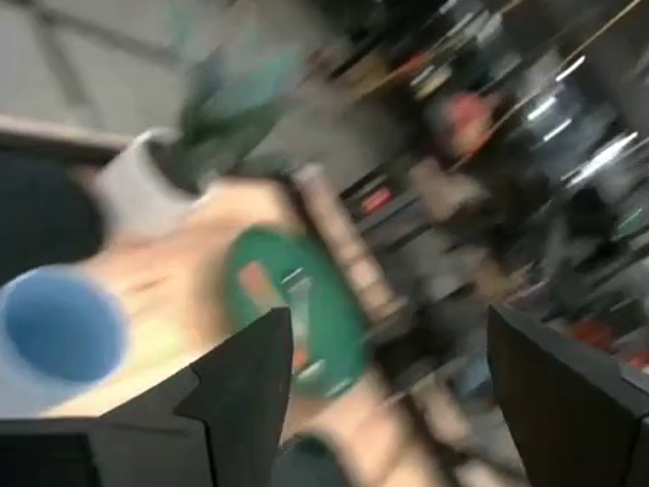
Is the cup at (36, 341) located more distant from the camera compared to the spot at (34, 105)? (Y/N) N.
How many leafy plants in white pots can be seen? Just one
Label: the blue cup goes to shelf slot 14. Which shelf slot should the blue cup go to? The blue cup should go to shelf slot 14.
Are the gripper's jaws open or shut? Open
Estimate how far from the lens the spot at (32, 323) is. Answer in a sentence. It's 29.5 cm away.
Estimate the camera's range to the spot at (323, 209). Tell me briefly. 90.2 cm or so.
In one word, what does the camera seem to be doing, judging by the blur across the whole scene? Moving
